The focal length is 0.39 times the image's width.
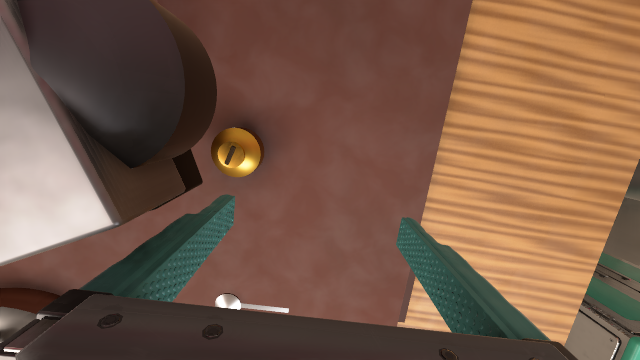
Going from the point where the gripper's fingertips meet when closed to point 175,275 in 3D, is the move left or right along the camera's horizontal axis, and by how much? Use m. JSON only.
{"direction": "left", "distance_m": 0.063}

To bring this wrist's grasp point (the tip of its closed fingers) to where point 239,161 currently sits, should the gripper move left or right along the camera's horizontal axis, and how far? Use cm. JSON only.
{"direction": "left", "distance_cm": 8.4}

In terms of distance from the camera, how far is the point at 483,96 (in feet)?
1.042

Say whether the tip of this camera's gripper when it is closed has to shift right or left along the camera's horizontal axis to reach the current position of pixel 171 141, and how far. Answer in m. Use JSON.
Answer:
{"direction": "left", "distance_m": 0.046}

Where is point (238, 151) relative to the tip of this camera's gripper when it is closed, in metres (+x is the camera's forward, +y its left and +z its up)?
(0.075, 0.085, 0.062)

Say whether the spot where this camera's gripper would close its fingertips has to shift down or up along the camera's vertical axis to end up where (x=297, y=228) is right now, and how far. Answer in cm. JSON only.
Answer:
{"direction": "down", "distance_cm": 3.2}

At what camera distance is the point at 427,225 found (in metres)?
0.354

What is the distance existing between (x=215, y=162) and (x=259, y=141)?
0.178ft

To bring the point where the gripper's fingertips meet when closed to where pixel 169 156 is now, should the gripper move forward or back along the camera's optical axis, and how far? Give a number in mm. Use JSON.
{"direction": "back", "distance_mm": 106}

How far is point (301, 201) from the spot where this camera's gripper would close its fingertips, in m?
0.137

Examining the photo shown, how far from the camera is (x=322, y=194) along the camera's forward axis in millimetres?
339

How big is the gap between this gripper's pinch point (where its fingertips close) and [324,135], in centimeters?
14.5

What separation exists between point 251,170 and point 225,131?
5.1 centimetres

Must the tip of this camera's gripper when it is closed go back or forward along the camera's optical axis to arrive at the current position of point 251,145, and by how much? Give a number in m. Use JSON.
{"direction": "forward", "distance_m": 0.085}

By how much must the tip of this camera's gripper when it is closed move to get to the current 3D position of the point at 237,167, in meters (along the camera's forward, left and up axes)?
(0.087, 0.090, 0.046)

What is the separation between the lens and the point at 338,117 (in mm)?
318

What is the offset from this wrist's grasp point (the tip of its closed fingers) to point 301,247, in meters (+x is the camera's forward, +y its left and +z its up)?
(0.149, 0.023, -0.059)

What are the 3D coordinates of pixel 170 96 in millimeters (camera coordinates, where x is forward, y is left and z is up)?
(78, 44, 25)

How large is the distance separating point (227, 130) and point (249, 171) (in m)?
0.051

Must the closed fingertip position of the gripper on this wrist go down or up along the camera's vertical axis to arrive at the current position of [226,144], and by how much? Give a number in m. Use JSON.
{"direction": "up", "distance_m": 0.069}
